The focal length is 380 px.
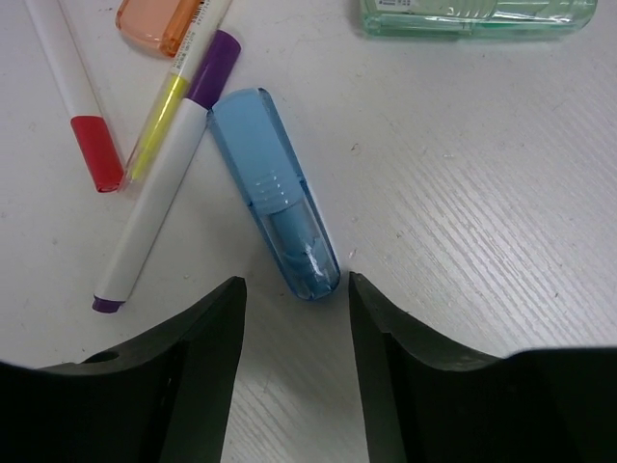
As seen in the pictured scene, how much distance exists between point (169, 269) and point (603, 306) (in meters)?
0.171

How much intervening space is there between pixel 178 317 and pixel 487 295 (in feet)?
0.372

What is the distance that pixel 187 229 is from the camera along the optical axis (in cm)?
15.8

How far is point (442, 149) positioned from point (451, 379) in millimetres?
122

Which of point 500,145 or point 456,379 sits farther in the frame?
point 500,145

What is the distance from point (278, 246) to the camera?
0.480 feet

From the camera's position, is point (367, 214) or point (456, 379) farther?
point (367, 214)

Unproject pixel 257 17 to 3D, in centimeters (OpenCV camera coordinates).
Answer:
(-2.2, -8.9, 15.6)

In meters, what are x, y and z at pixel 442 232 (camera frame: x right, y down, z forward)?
(0.052, 0.000, 0.149)

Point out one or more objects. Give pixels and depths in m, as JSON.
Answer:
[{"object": "red-tipped white pen", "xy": [72, 96], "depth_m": 0.155}, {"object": "white purple-capped pen", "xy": [154, 209], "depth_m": 0.155}, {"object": "yellow pen", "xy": [169, 106], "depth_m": 0.153}]

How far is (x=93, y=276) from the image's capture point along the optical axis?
16.2 centimetres

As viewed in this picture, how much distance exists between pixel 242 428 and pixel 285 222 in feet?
0.287

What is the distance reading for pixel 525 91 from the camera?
0.146 m

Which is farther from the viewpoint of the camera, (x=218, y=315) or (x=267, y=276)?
(x=267, y=276)

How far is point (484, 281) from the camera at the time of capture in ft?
0.482

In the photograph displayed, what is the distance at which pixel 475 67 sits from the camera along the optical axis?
0.147m

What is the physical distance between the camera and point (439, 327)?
0.149 meters

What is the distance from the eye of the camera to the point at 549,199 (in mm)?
145
